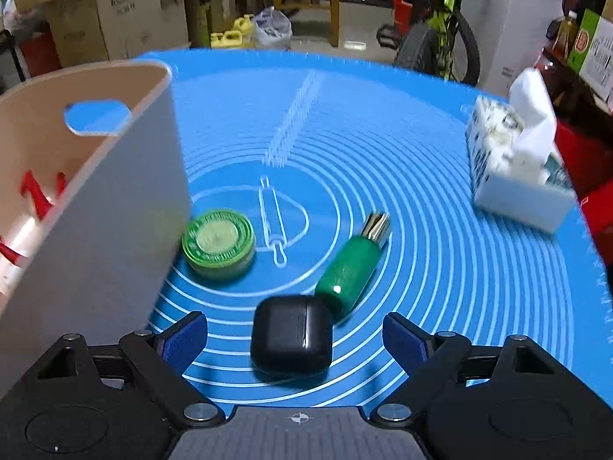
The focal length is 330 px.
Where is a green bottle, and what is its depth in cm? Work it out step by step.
Location: (350, 269)
Opposite edges: (338, 251), (373, 274)
Size in the image = sqrt((373 - 338)^2 + (274 - 251)^2) = 42 px
True size ≈ 2.6 cm
Depth = focal length * true size / size in the image = 330 * 2.6 / 42 = 20.4 cm
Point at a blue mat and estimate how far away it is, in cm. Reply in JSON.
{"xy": [455, 284], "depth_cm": 21.2}
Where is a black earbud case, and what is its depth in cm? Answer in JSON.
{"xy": [291, 343], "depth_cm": 16.1}
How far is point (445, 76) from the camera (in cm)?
67.0
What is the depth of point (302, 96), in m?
0.363
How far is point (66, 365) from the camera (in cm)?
7.3
